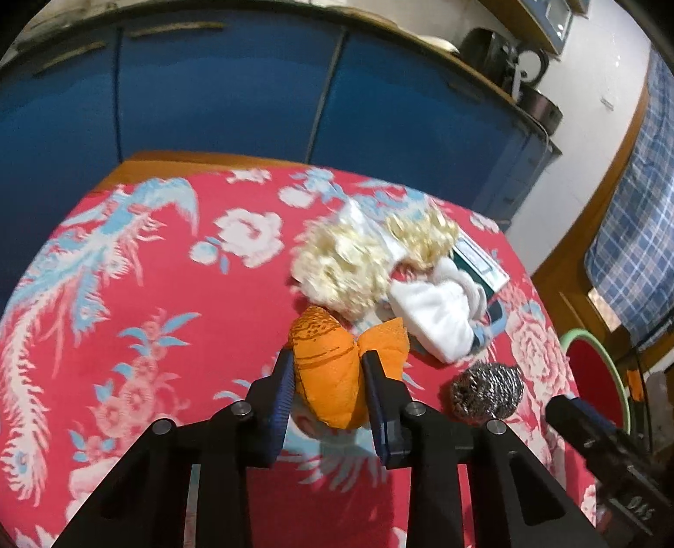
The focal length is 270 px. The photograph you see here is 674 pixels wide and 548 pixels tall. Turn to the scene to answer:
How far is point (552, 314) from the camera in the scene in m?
1.106

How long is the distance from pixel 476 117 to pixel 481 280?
25.93 inches

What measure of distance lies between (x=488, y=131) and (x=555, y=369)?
0.769 metres

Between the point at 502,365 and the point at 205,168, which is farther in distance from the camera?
the point at 205,168

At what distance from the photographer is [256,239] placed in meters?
0.215

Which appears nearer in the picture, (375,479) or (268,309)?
(375,479)

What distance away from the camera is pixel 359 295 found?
0.160m

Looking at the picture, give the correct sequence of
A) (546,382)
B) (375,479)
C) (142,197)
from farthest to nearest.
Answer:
(142,197) → (546,382) → (375,479)

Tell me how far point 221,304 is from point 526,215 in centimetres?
154.2

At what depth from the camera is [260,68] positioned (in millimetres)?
345

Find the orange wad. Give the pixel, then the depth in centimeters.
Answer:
(333, 372), 11.0 centimeters

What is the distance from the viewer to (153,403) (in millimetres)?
110

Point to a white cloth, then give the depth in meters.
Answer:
(433, 311), 0.166 meters

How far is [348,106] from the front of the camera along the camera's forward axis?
475 mm

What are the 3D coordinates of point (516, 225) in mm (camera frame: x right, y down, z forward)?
(1000, -284, 1247)

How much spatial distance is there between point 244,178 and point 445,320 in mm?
246

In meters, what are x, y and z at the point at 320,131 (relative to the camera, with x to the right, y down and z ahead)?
(-0.033, -0.293, 0.496)

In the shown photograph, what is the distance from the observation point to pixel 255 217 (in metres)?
0.234

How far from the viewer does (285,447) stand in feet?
0.383
